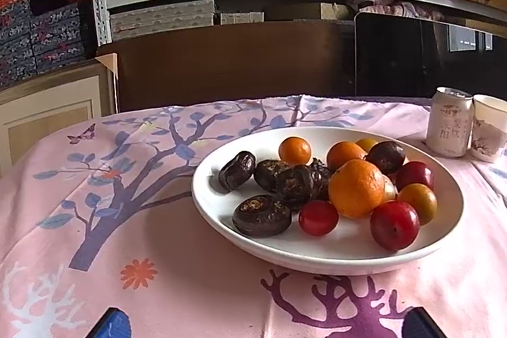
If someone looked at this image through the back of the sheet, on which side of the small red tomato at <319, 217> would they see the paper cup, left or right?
left
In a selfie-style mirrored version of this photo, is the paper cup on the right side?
no
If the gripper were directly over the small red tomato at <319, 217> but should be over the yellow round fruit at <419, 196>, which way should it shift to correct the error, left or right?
right
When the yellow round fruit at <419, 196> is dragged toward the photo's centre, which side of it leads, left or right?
left
